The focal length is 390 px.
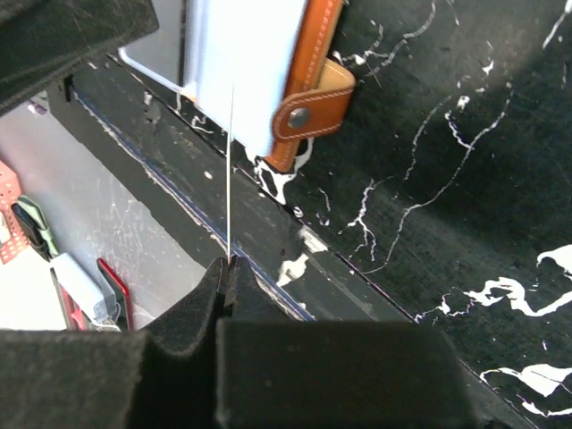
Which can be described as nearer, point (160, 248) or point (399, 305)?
point (399, 305)

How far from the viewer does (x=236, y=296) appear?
100 mm

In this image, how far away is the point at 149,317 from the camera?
0.500m

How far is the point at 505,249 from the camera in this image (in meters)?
0.161

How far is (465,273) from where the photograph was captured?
0.581ft

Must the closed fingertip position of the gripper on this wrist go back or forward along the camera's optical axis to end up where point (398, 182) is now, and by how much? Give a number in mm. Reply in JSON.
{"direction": "forward", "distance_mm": 31}

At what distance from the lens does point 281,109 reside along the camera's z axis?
15.2cm

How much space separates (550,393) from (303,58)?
0.179 m

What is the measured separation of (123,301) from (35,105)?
28.0cm

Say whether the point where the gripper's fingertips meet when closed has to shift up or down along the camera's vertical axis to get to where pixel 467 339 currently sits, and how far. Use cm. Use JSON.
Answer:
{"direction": "down", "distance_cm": 4.0}

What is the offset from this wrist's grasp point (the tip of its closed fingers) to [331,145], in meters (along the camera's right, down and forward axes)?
(0.043, -0.053, 0.045)

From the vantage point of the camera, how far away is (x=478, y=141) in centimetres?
15.0

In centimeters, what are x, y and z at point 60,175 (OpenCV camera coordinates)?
(-30.0, -5.2, 48.8)

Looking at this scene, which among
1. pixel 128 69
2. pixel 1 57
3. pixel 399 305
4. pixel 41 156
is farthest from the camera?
pixel 41 156

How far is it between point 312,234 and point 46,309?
96.8 centimetres

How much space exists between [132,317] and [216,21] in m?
0.486

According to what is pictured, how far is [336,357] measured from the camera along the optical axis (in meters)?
0.032

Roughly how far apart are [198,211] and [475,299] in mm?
199

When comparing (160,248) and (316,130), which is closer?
(316,130)

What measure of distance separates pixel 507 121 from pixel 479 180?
2.4 centimetres

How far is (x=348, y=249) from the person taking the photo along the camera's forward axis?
8.47 inches

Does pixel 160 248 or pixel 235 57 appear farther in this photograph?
pixel 160 248

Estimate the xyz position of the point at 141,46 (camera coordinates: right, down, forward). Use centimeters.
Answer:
(-8.8, -10.3, 22.8)

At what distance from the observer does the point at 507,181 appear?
0.492ft

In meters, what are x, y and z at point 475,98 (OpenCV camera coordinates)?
(0.067, -0.041, 0.145)

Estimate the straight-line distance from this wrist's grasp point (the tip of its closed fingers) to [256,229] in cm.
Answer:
11.5

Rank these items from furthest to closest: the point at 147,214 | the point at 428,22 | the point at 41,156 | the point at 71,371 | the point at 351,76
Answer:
the point at 41,156 → the point at 147,214 → the point at 351,76 → the point at 428,22 → the point at 71,371
